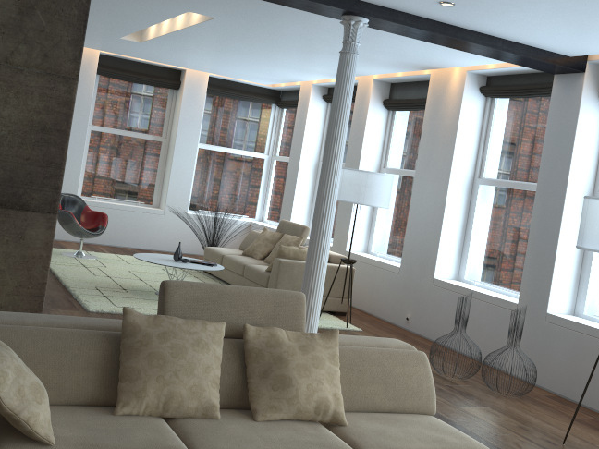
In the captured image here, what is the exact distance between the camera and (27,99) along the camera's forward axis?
19.1 ft

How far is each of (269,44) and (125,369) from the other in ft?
20.5

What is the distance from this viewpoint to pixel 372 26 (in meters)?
6.81

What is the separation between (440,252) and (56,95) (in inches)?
190

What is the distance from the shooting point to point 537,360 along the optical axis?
7.61 meters

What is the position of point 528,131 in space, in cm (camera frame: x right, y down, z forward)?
(240, -98, 860)

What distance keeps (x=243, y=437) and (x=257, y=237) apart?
759 centimetres

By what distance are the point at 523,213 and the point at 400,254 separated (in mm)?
2251

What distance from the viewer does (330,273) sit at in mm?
9641

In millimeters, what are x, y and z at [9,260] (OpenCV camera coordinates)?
(-2091, 256, 5901)

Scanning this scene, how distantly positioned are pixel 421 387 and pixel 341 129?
268cm

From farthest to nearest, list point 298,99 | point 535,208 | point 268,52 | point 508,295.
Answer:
1. point 298,99
2. point 268,52
3. point 508,295
4. point 535,208

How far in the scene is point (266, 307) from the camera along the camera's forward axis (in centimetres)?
423

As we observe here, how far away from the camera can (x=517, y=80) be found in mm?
8708

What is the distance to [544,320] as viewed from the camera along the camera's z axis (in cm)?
758

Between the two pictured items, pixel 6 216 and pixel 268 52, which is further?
pixel 268 52

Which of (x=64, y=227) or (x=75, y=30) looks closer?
(x=75, y=30)

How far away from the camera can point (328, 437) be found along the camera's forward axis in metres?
3.81

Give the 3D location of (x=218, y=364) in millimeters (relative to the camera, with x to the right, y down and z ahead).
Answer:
(-382, 658, 3895)

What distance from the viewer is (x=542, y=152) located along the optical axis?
784cm

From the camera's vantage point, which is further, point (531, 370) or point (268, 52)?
point (268, 52)

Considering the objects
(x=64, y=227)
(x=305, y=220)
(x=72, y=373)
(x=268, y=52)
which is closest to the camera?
(x=72, y=373)

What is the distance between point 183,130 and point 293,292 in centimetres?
938
